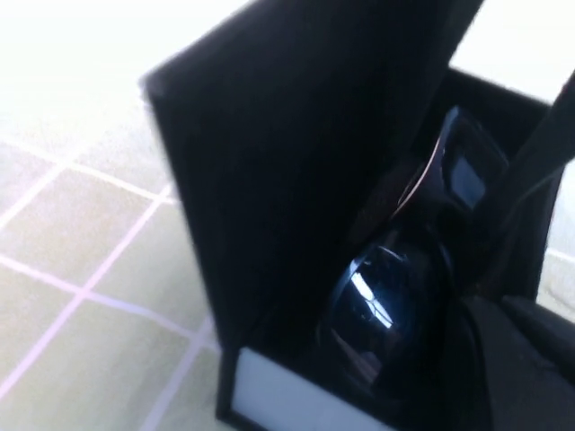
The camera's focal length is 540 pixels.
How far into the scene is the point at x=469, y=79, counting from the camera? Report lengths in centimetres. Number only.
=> 21.4
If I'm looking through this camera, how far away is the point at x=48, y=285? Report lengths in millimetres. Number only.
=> 169
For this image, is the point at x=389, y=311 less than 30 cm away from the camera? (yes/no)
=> yes
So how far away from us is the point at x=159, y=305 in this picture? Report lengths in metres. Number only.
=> 0.170
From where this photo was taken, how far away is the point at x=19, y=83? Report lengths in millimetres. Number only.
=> 233
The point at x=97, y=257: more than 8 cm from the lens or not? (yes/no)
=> yes
